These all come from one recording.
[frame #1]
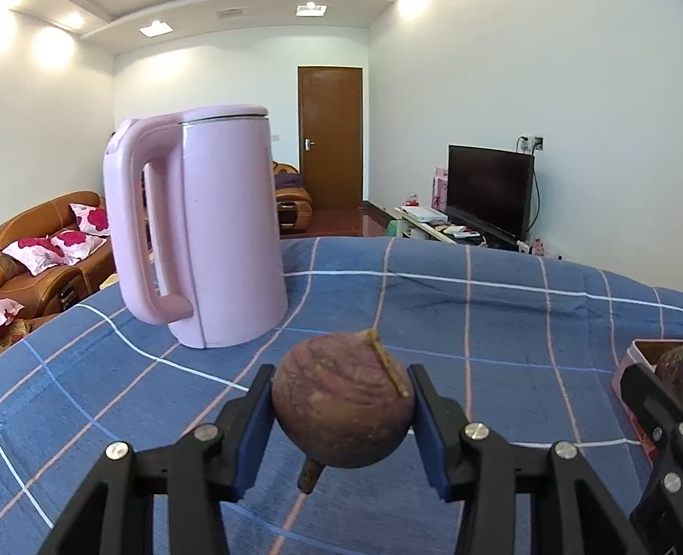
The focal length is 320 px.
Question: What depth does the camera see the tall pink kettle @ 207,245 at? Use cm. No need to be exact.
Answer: ~24 centimetres

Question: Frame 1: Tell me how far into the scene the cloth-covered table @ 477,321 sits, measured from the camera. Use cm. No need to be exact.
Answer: ~29 centimetres

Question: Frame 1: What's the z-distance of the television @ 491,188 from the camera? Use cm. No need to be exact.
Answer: ~156 centimetres

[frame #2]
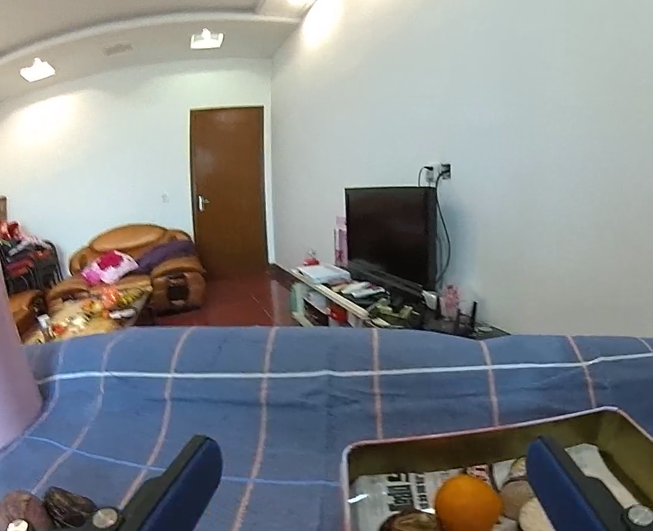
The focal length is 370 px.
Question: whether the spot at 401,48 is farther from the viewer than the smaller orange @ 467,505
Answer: Yes

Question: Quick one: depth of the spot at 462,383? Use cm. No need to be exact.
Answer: ~25 centimetres

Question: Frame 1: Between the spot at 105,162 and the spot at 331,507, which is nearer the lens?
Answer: The spot at 331,507

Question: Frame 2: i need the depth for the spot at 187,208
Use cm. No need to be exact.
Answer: ~403 centimetres

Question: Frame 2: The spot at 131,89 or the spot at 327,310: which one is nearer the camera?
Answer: The spot at 327,310

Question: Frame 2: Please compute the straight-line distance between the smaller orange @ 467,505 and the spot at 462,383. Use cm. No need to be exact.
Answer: ~11 centimetres

